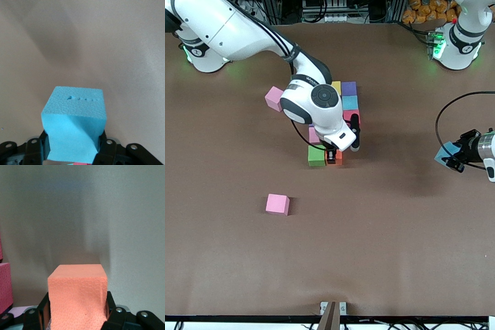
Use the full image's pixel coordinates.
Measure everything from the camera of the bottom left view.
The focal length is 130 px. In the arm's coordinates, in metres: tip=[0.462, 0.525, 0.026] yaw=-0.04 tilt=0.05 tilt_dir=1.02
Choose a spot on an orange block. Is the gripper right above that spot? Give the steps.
Orange block: pixel (77, 295)
Going straight down, the gripper lands at: (78, 296)
Offset right in the picture ≈ 0.000 m
Offset up in the picture ≈ 0.017 m
Picture right, in the arm's axes = (cos(yaw), sin(yaw)) = (cos(-0.04), sin(-0.04)) = (0.999, -0.040)
Picture up, in the arm's axes = (-sin(yaw), cos(yaw)) = (0.040, 0.999)
Move = offset right × picture right + offset up × picture up = 0.000 × (0.999, -0.040) + 0.017 × (0.040, 0.999) = (0.001, 0.017) m
Target = tip + move = (0.462, 0.525) + (0.001, 0.017) = (0.463, 0.542) m
Distance to move = √(0.001² + 0.017²) = 0.017 m
Lined up (within 0.02 m)? 0.017 < 0.02, so yes
